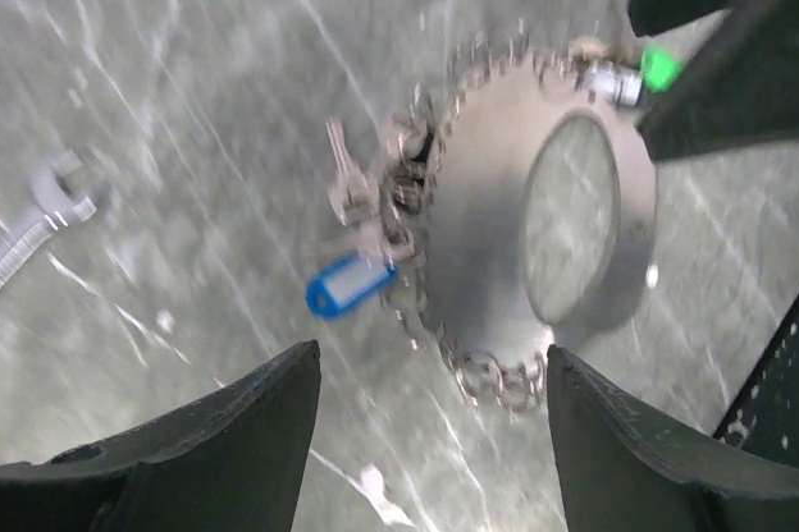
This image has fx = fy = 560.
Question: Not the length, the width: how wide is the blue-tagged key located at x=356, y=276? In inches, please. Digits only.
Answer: 0.9

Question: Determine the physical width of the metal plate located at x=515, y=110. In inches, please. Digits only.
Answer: 4.7

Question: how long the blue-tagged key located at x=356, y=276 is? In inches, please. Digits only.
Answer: 1.7

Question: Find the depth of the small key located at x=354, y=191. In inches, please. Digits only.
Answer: 11.1

